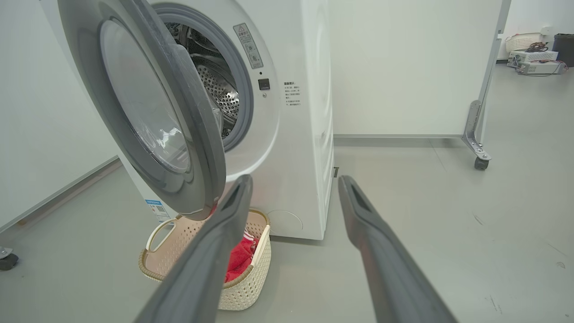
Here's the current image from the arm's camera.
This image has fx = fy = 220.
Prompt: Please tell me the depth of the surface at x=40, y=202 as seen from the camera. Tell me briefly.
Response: Somewhere near 100.4 centimeters.

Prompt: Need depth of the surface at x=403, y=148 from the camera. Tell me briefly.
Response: Approximately 110.9 centimeters.

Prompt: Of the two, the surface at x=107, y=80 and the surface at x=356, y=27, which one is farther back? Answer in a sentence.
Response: The surface at x=356, y=27 is the farther one.

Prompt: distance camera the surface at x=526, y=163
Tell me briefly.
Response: Around 85.5 centimeters.

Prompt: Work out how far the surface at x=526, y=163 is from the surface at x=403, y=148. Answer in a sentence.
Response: The distance is about 46.8 centimeters.

